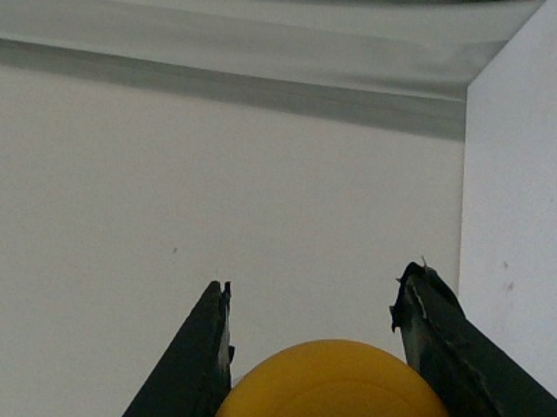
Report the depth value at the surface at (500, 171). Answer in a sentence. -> The camera sees the surface at (500, 171) at a depth of 716 mm.
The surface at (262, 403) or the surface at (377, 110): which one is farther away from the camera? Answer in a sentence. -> Measured from the camera, the farther of the surface at (262, 403) and the surface at (377, 110) is the surface at (377, 110).
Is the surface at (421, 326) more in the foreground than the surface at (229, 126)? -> yes
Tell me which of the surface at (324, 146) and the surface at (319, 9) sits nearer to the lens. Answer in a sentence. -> Comparing how far the surface at (324, 146) and the surface at (319, 9) are from the camera, the nearer is the surface at (319, 9).
